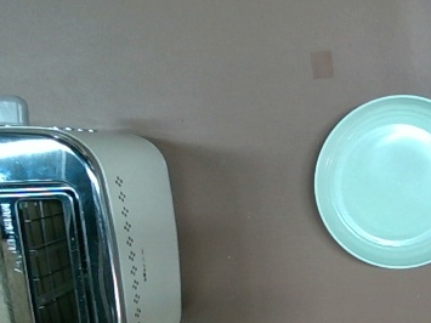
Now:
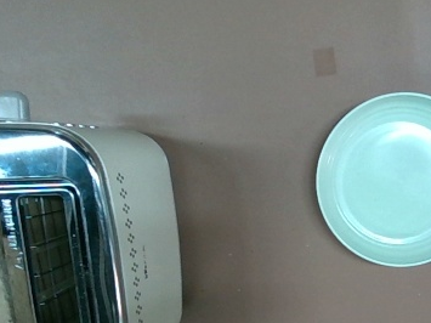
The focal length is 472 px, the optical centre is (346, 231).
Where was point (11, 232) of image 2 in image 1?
[10, 236]
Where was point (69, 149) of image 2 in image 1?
[68, 153]
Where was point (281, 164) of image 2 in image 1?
[279, 167]
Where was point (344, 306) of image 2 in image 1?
[342, 308]
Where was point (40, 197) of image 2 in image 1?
[39, 201]
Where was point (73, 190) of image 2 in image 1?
[72, 193]
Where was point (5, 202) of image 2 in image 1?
[4, 206]
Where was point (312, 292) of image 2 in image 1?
[311, 294]
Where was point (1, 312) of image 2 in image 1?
[1, 316]
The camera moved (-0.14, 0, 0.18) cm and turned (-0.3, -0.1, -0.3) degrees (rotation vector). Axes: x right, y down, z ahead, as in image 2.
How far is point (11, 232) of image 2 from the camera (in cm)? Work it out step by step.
In image 1: (10, 236)
Lens distortion: small
Without the rotation = (10, 236) rotated by (0.3, 0.1, 0.3) degrees = (11, 232)
Shift in x = 11 − 11 = 0 px, too small to triangulate
Depth by eye ≈ 37.1 cm
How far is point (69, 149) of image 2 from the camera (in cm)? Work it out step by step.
In image 1: (68, 153)
Lens distortion: small
Without the rotation = (68, 153) rotated by (0.3, 0.1, 0.3) degrees = (69, 149)
Shift in x = 69 − 69 = 0 px, too small to triangulate
Depth by eye ≈ 36.1 cm
